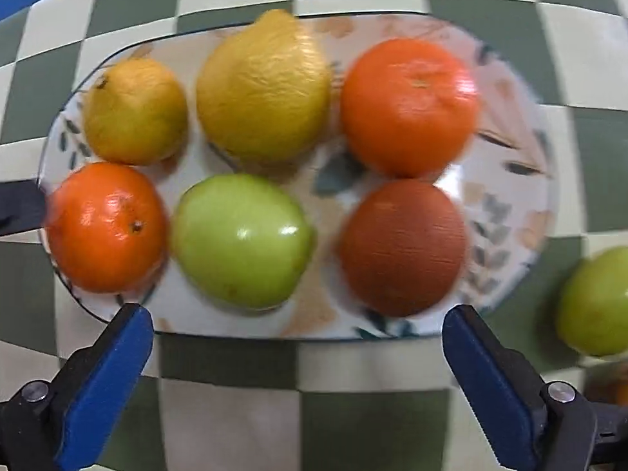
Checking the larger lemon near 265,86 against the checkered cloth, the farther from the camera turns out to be the checkered cloth.
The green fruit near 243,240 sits 14.9cm from the camera.
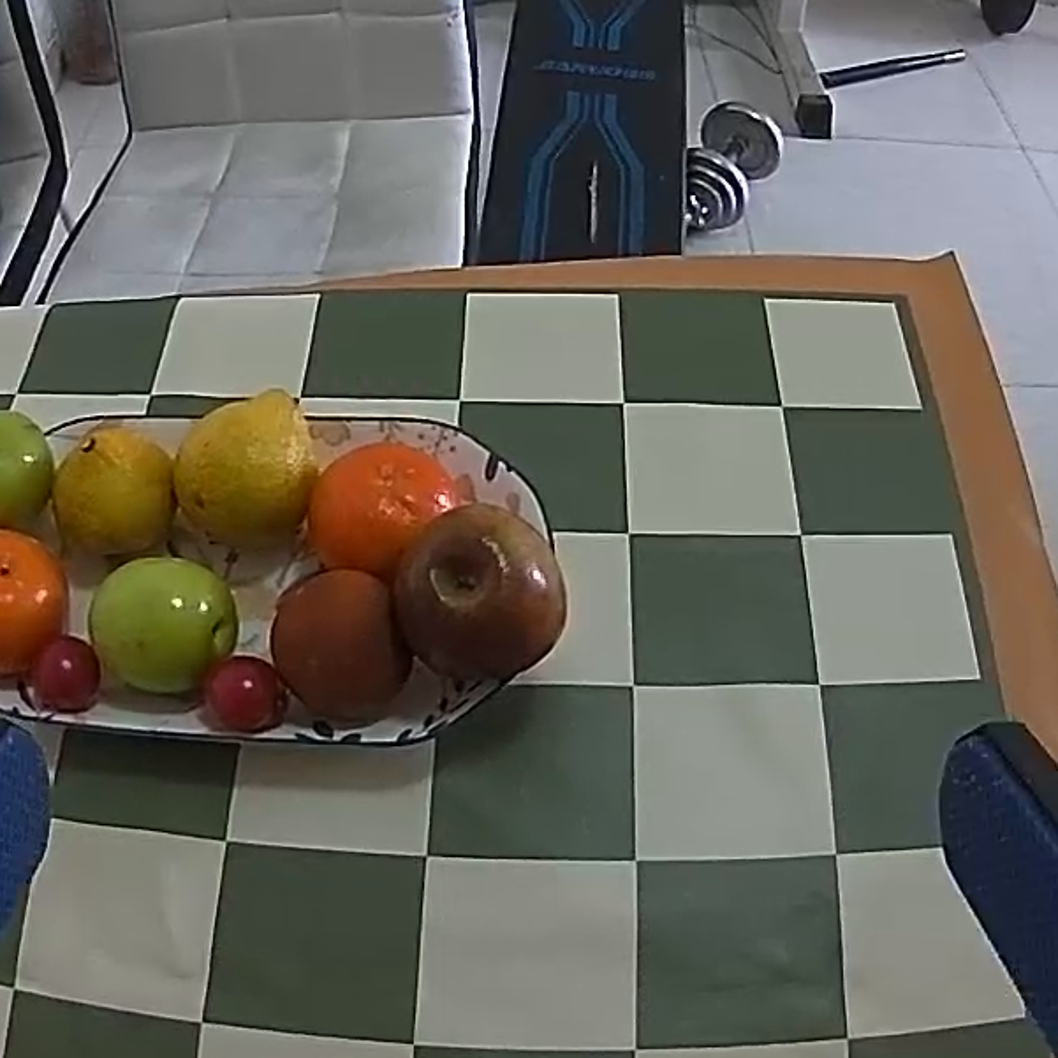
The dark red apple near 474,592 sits 37.4cm from the camera.
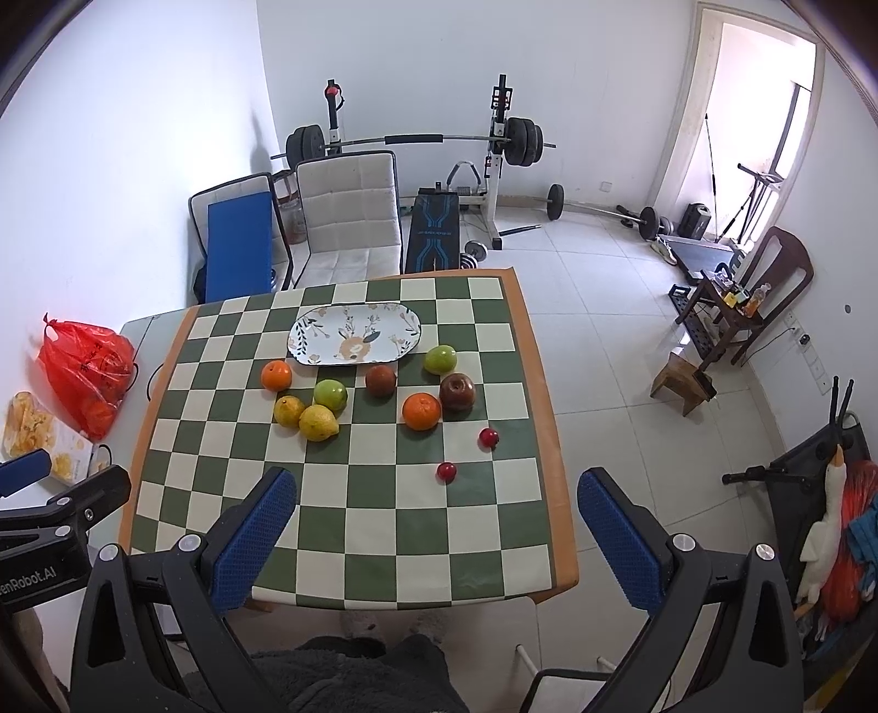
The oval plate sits 67.9cm from the camera.
